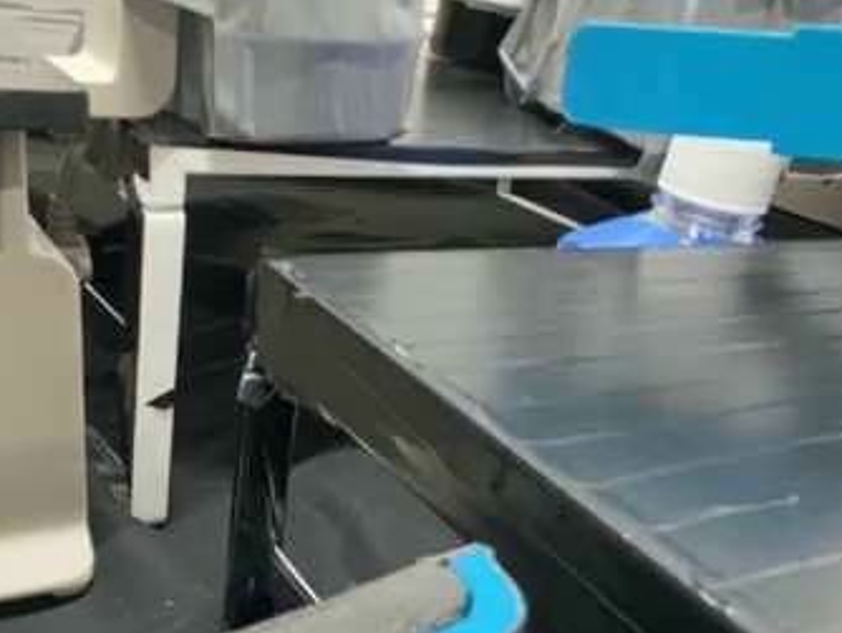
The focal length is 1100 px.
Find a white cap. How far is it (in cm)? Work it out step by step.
Pixel: (722, 172)
Endpoints: (662, 170), (777, 180)
Span in the image = sqrt((777 - 662)**2 + (180 - 170)**2) = 115 px
Physical span ~ 3.8 cm
Distance = focal length * physical span / span in the image = 1100 * 3.8 / 115 = 36.3 cm
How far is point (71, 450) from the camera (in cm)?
39.8
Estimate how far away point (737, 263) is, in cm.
33.7
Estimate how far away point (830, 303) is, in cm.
31.0
